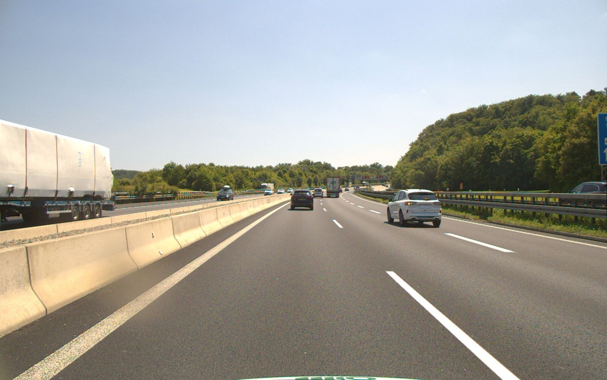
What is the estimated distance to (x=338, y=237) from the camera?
16550mm

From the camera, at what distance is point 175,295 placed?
7.31 meters

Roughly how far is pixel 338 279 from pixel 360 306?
83.1 inches

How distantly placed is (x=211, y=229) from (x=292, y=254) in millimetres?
6197

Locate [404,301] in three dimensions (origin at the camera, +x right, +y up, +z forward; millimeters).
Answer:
(1338, -1526, 7137)

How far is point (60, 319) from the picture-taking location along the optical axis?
592cm

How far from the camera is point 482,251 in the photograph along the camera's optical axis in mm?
13653

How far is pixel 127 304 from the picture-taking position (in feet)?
22.1

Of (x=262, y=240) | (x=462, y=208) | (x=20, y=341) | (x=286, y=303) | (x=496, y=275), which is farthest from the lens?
(x=462, y=208)

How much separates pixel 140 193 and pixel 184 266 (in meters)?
49.6

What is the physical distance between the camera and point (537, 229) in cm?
2278

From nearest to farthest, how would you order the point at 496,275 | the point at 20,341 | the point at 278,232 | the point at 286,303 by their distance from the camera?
the point at 20,341 < the point at 286,303 < the point at 496,275 < the point at 278,232

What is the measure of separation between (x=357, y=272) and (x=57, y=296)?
204 inches

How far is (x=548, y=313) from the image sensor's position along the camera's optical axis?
659 cm

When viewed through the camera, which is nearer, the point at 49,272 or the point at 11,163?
the point at 49,272

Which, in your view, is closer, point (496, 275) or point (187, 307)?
point (187, 307)

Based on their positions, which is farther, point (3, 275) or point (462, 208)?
point (462, 208)

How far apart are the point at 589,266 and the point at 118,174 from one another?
26.8m

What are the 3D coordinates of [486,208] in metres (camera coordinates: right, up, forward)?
(11.37, -1.29, 32.67)

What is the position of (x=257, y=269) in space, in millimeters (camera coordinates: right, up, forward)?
(-970, -1513, 9786)

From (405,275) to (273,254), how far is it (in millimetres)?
3804

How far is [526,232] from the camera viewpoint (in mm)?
20294

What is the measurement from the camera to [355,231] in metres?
19.6
